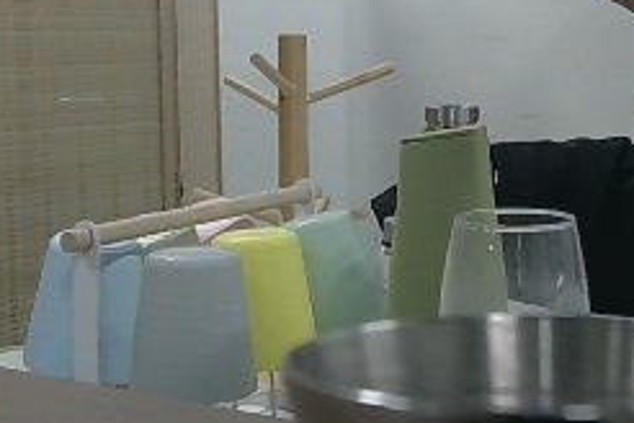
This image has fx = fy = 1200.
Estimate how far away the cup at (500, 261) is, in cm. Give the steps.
Real span ≈ 6.7 cm
Endpoints: (443, 263), (580, 260)
Span in pixels = √((580 - 443)² + (263 - 260)²) = 137 px
Distance from the camera = focal length · real span / span in pixels = 1200 · 6.7 / 137 = 58.7 cm
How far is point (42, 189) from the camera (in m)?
1.80
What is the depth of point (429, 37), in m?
2.64
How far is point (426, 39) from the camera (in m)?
2.65
